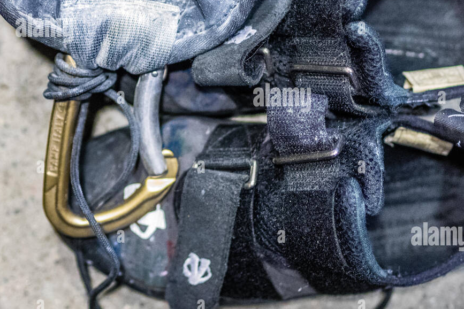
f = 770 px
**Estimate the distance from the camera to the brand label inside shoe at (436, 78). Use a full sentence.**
The camera's distance to the brand label inside shoe at (436, 78) comes out to 0.409 meters.

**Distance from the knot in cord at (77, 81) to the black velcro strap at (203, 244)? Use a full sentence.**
From the black velcro strap at (203, 244) to the knot in cord at (77, 81) it is 0.106 meters.

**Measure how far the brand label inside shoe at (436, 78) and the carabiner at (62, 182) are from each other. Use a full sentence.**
The distance from the brand label inside shoe at (436, 78) to the carabiner at (62, 182) is 0.205 meters.

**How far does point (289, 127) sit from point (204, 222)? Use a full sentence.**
Measured point to point, point (204, 222) and point (289, 127) are 0.074 meters apart.

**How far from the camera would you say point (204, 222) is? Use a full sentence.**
Point (204, 222) appears at a camera distance of 0.403 meters.

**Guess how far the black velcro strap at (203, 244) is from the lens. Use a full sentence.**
Looking through the camera, the black velcro strap at (203, 244) is about 0.405 meters away.

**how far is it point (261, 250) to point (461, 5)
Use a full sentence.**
As the crow flies, point (261, 250) to point (461, 5) is 0.168 meters.

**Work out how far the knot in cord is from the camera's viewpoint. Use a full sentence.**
Looking through the camera, the knot in cord is about 0.388 meters away.

